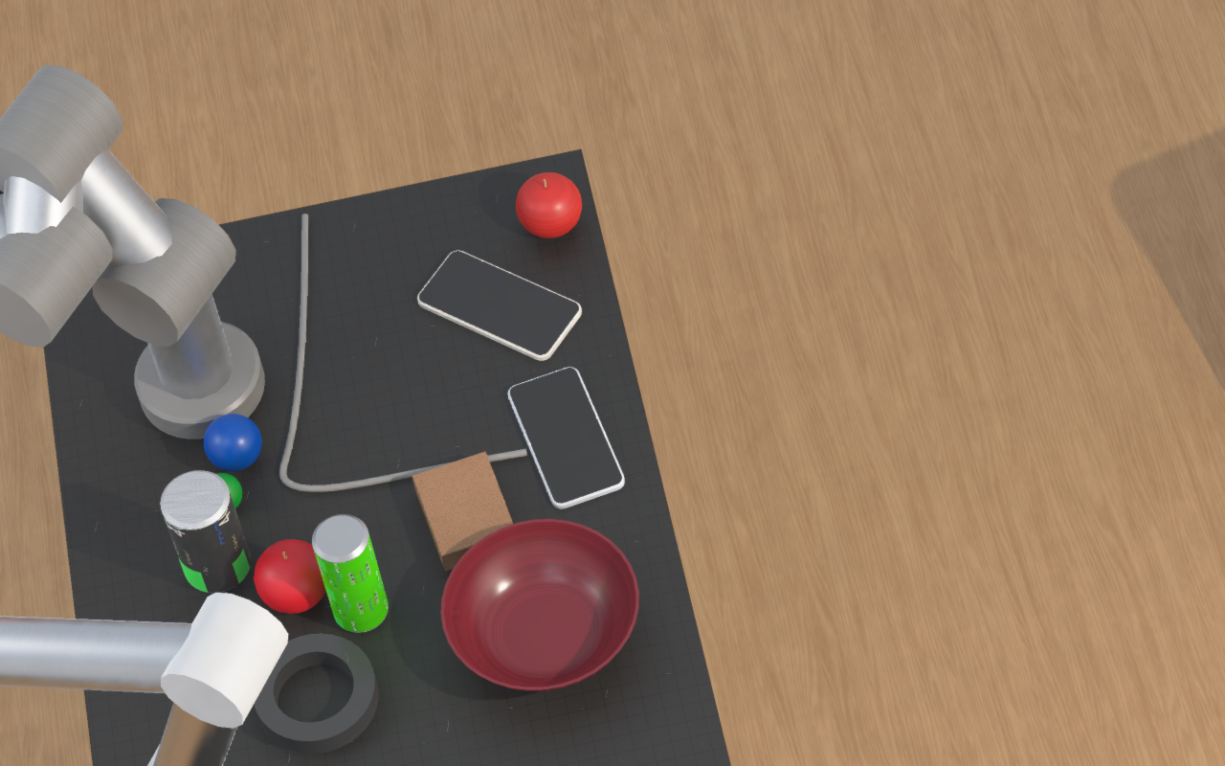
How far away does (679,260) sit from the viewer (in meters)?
4.580

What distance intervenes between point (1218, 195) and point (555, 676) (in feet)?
5.543

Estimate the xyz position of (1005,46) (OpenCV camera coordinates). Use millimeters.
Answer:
(543, -465, 4741)

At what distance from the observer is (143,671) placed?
273.7 cm

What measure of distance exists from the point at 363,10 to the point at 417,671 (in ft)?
6.072

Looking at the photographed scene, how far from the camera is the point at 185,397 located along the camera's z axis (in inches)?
133.48

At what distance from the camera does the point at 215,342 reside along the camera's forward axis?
10.978 feet

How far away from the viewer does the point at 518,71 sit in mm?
4796

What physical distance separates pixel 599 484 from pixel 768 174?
1399mm

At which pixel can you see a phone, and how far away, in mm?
[500,304], 3457 mm

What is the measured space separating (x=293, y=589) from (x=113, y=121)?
0.469 m

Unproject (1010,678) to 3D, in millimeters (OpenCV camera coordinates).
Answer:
(484, 359, 4170)

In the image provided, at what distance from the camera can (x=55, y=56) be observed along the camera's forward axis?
16.046ft

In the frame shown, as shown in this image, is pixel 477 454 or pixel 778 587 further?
pixel 778 587

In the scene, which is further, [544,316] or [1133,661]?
[1133,661]

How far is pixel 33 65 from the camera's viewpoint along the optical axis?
488.4 cm

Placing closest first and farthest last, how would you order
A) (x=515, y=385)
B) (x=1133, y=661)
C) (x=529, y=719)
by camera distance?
(x=529, y=719) → (x=515, y=385) → (x=1133, y=661)

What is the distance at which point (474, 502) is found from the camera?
3.298 metres
